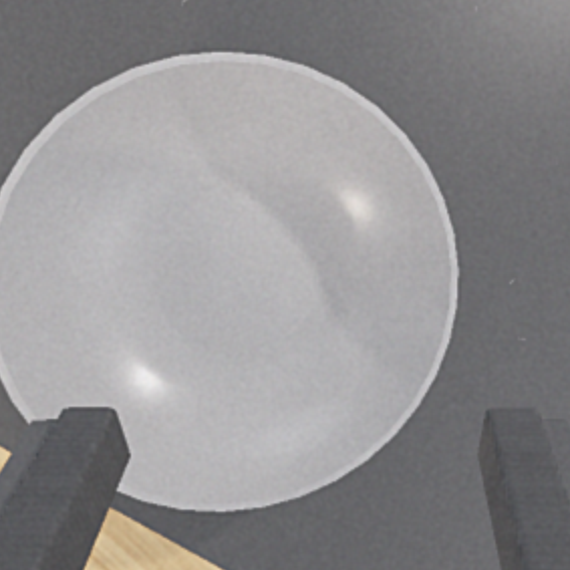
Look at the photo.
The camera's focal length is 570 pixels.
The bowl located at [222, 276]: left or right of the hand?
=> Left
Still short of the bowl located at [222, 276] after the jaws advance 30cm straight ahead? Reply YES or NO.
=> NO
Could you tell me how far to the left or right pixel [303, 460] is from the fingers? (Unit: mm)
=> Left by 15mm
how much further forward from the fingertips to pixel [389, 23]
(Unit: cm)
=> 20.7cm
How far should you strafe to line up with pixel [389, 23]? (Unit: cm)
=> Right by 2.3cm
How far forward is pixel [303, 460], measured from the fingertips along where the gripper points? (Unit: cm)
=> 8.6cm
